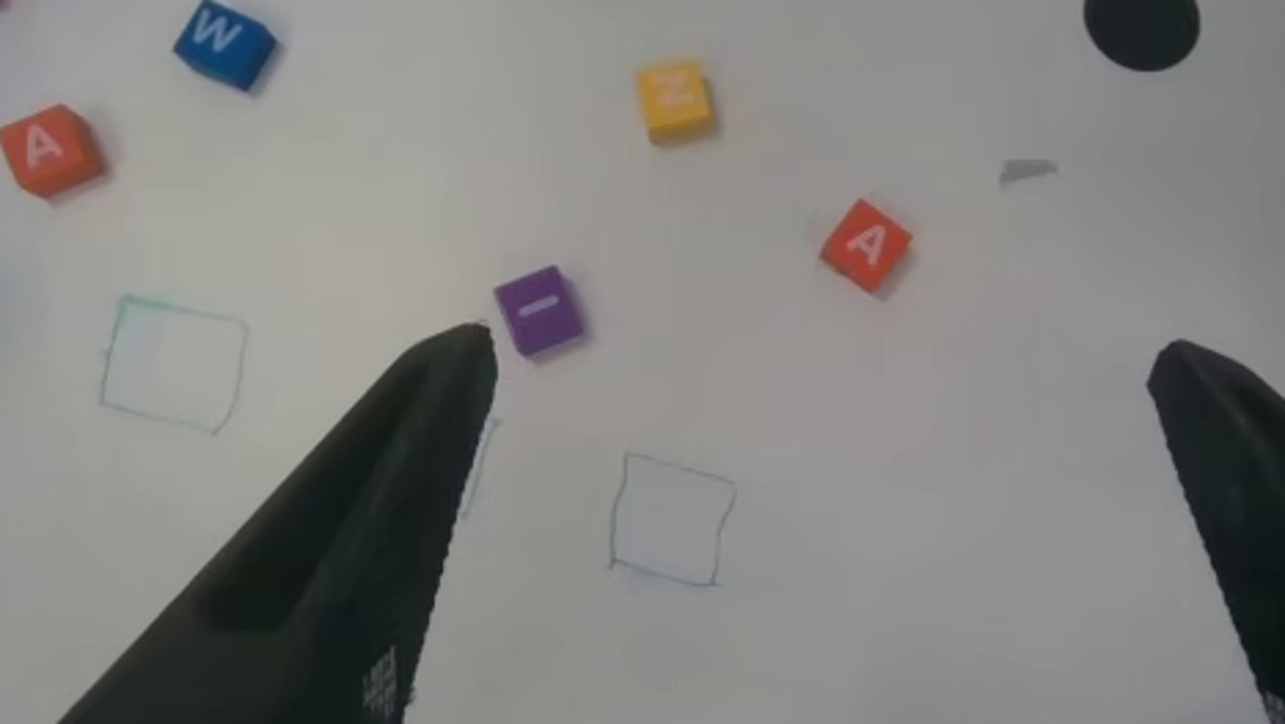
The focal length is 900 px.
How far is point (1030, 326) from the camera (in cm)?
41.6
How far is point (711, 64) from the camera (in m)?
0.43
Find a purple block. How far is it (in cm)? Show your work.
Position in the image: (543, 317)
Opposite edges: (525, 275), (553, 344)
Size in pixels = sqrt((553 - 525)^2 + (344 - 275)^2) = 74 px
Physical size ≈ 3.2 cm
Distance from the camera = focal length * physical size / size in pixels = 900 * 3.2 / 74 = 38.9 cm
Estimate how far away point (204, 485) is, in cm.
38.2
